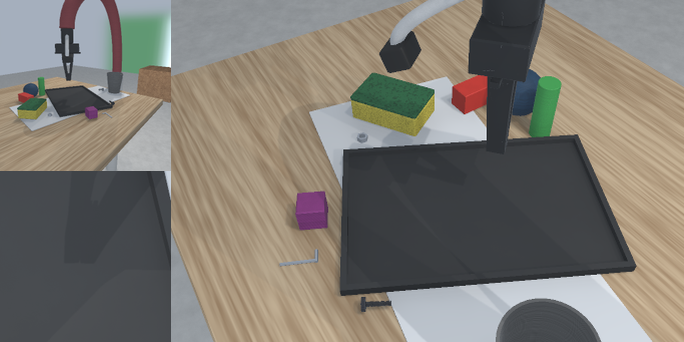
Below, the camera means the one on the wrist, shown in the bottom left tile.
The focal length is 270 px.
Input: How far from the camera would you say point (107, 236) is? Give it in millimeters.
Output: 181 millimeters
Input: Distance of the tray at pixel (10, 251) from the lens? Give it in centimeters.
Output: 17.5 centimeters
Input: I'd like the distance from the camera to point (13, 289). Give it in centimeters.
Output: 18.4 centimeters
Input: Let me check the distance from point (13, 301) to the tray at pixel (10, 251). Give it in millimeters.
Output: 37 millimeters
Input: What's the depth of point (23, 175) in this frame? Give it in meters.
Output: 0.161 meters
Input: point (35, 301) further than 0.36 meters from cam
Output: no
